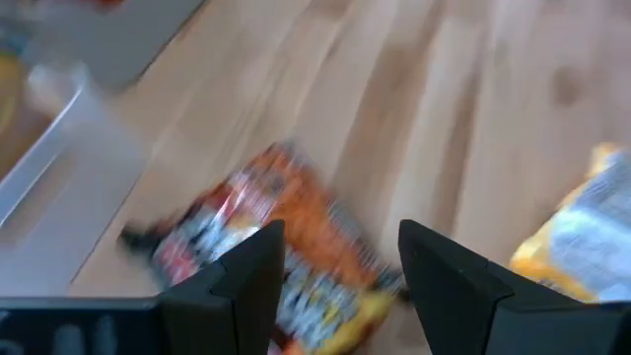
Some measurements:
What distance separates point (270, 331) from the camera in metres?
0.086 meters.
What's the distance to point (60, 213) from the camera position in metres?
0.223 meters.
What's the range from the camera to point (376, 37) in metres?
0.293 meters.
